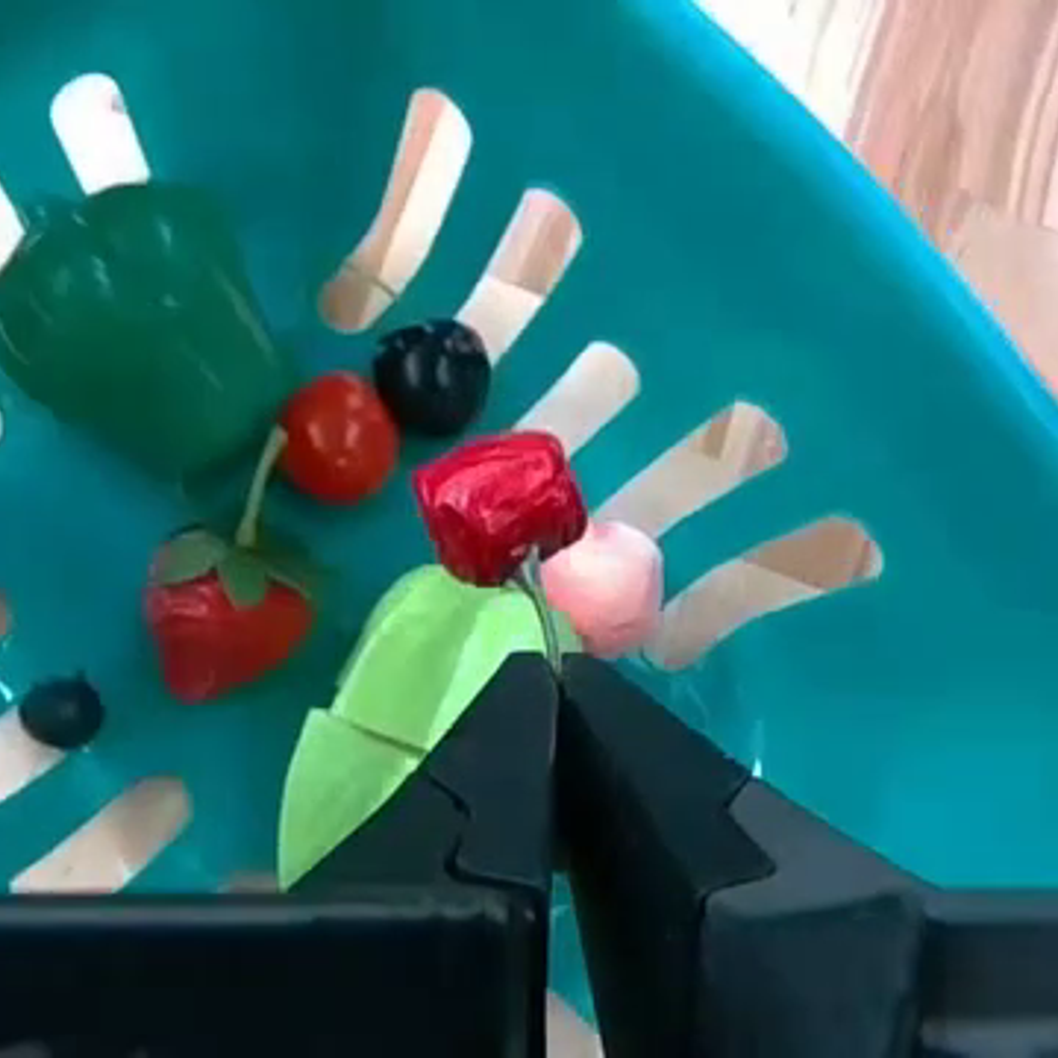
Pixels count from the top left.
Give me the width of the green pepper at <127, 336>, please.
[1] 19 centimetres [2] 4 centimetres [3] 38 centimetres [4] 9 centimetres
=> 2
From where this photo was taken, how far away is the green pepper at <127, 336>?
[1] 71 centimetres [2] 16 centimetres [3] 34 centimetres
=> 2
